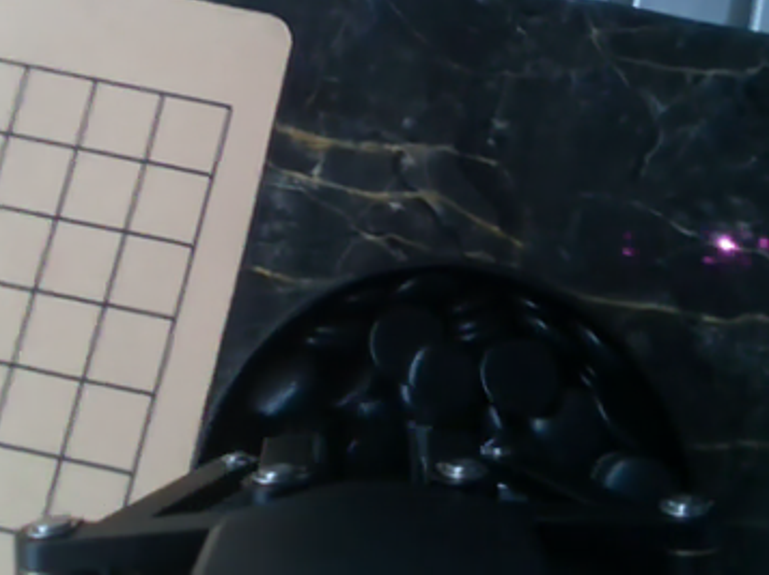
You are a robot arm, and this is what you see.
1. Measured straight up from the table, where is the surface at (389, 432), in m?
approx. 0.037 m
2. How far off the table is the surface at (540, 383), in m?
approx. 0.045 m
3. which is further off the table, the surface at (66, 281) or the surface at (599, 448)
the surface at (599, 448)
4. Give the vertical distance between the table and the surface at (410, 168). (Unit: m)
approx. 0.000 m
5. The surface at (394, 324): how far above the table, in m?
approx. 0.044 m
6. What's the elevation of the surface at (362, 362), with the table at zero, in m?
approx. 0.042 m
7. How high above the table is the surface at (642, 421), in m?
approx. 0.052 m
